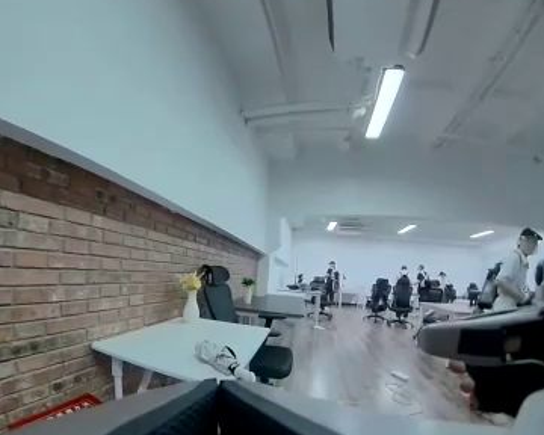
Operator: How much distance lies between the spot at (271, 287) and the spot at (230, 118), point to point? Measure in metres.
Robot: About 2.86 metres.
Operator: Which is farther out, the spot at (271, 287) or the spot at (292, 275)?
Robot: The spot at (292, 275) lies farther out.
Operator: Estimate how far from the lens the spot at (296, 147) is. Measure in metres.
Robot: 4.05 metres, roughly.
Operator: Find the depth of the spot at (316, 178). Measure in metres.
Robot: It's roughly 4.09 metres from the lens.
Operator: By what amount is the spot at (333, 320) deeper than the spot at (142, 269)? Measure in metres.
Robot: It's 4.25 metres deeper.
